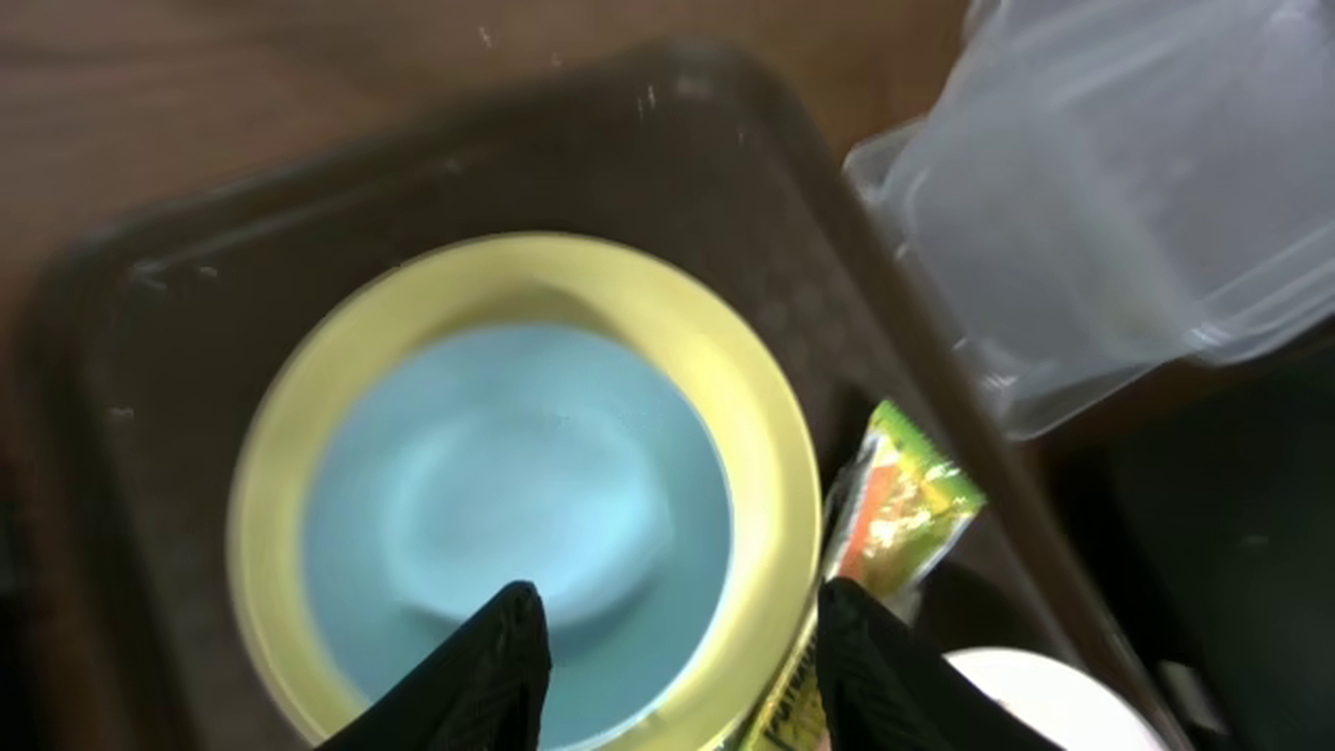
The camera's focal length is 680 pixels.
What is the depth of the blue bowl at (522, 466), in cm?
22.6
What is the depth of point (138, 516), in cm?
21.6
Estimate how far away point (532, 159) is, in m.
0.27
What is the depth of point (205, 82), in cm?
26.2
